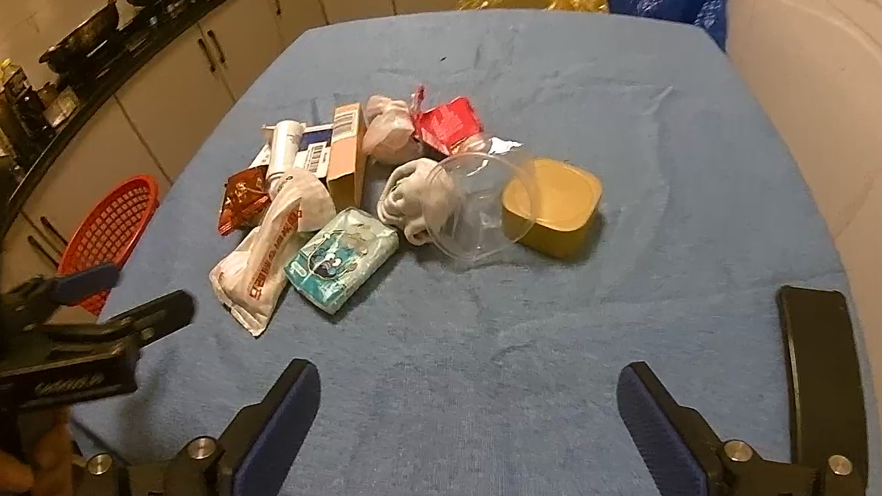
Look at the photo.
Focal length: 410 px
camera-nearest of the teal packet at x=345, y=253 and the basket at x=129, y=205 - The teal packet.
